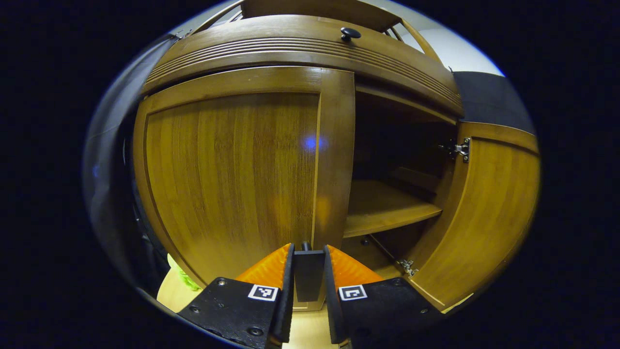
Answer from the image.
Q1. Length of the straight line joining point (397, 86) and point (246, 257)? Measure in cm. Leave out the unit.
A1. 29.0

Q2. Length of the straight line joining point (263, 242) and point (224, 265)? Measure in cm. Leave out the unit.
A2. 9.4

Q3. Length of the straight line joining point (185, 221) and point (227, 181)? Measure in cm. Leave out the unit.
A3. 9.4

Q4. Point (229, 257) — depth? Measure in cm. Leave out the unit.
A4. 15.9

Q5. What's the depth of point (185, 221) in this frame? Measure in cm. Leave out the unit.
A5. 13.7

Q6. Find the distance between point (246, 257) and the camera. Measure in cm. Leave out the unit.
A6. 16.1

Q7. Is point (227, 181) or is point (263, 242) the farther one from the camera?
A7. point (263, 242)

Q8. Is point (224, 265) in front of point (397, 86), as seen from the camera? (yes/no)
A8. no

